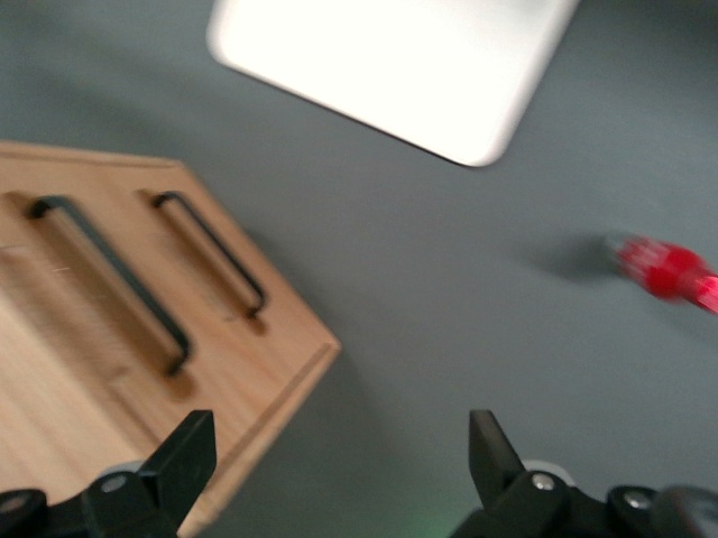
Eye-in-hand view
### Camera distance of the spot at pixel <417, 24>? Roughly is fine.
19 inches

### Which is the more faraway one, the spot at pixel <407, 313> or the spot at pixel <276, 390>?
the spot at pixel <407, 313>

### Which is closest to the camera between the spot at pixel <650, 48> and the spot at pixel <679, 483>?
the spot at pixel <650, 48>

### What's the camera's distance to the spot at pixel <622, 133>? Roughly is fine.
19 inches

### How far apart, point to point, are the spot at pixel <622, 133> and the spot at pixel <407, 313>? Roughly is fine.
13 inches

